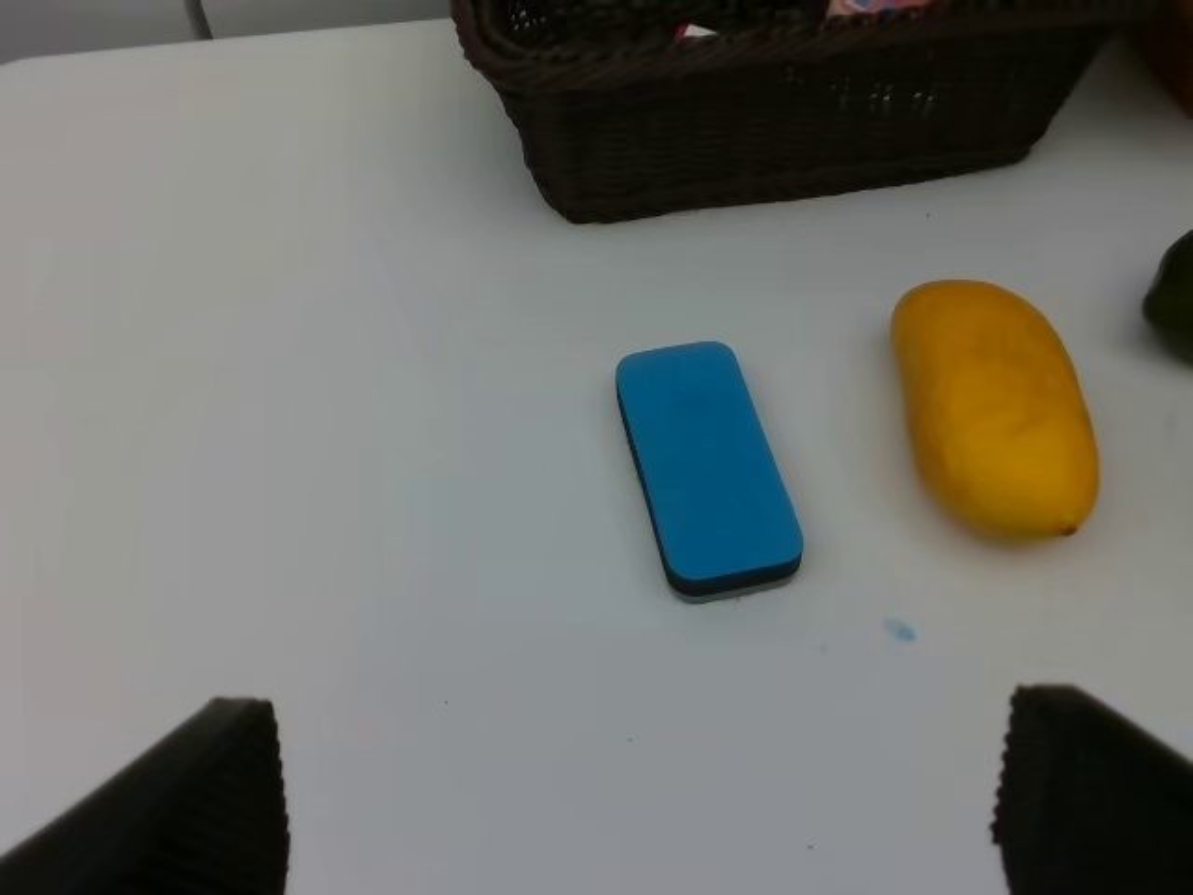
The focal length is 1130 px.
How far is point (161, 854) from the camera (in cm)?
8.8
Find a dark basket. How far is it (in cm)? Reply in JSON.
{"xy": [783, 131], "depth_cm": 48.8}
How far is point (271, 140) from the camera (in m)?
0.562
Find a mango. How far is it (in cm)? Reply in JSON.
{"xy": [992, 409], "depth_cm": 38.7}
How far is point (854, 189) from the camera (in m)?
0.522
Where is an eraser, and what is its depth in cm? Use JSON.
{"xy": [707, 468], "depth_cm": 41.6}
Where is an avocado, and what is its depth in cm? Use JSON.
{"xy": [1175, 301], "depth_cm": 43.8}
